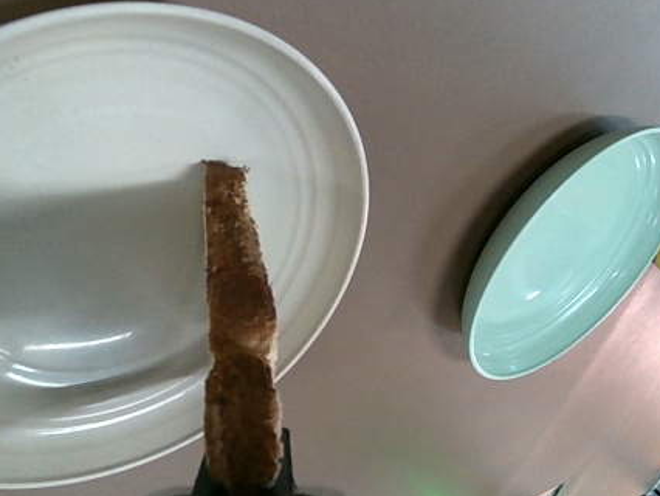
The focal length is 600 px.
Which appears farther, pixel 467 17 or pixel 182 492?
pixel 467 17

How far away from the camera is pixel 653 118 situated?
0.41m

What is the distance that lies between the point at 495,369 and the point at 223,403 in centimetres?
33.1

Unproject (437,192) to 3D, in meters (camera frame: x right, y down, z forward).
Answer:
(0.056, -0.029, 0.322)

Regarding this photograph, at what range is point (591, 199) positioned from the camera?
41.5 cm

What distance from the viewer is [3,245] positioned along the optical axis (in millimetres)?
190

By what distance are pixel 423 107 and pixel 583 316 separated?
0.919 ft

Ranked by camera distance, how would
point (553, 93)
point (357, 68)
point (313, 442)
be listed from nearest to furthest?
point (357, 68)
point (553, 93)
point (313, 442)

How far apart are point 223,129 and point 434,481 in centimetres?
45.3

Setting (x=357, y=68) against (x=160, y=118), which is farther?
(x=357, y=68)

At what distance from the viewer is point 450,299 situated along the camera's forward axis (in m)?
0.39

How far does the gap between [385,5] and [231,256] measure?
132 millimetres

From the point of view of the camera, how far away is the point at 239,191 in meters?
0.20

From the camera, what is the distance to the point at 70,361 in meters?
0.23

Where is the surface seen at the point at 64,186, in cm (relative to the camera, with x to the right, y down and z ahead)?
(-8.8, -2.0, 19.2)

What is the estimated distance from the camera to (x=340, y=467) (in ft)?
1.44

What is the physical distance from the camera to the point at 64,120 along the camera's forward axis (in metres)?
0.18

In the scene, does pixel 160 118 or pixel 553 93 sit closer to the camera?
pixel 160 118

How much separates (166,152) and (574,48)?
0.745 ft

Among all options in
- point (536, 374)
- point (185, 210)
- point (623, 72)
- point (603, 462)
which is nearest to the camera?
point (185, 210)

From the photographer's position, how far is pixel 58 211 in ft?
0.64

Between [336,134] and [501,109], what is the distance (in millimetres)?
120

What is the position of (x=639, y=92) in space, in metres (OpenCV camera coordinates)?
(0.191, -0.097, 0.381)
